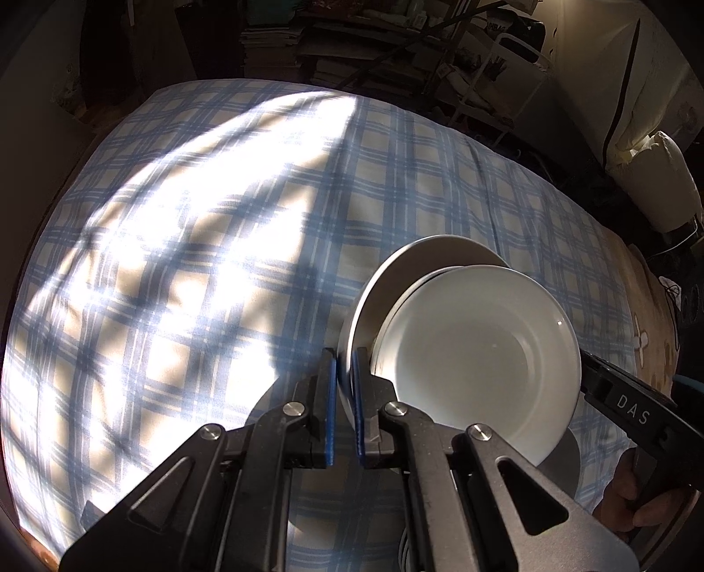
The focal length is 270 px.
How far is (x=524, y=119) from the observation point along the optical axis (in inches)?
36.47

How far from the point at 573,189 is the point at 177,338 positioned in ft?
4.41

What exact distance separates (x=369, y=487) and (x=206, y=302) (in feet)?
0.55

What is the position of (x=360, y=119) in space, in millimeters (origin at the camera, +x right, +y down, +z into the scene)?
(14, -191, 269)

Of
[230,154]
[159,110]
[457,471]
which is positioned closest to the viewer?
[457,471]

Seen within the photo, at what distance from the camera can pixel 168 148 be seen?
0.21m

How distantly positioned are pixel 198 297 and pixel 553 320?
226 mm

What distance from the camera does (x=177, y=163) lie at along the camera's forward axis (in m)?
0.20

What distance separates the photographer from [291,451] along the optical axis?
65 millimetres

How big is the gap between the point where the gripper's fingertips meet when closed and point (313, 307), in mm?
60

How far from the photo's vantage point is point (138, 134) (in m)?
0.22

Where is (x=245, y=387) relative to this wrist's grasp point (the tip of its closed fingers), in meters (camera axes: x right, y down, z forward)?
(-0.065, 0.029, 0.025)

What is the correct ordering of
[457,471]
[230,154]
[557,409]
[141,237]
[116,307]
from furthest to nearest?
1. [230,154]
2. [141,237]
3. [116,307]
4. [557,409]
5. [457,471]

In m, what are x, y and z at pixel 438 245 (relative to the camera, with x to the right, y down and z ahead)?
(0.047, -0.022, 0.137)

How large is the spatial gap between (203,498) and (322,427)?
0.04 meters

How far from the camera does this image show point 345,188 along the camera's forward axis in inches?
8.91

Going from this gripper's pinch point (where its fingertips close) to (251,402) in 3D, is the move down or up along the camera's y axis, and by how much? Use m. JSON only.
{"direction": "down", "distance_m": 0.038}

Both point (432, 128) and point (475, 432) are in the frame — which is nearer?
point (475, 432)

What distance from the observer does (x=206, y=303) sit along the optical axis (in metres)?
0.17

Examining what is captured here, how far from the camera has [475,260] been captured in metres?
0.14

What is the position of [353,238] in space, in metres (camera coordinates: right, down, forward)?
(0.004, -0.037, 0.207)

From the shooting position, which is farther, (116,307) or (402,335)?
(116,307)

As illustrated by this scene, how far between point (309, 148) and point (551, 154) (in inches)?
59.60

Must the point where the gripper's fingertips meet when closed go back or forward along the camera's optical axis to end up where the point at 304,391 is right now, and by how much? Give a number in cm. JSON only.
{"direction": "back", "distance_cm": 4.0}

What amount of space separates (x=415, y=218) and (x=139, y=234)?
9.21 inches

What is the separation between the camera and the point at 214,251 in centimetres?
17.9

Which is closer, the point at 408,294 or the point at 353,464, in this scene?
the point at 408,294
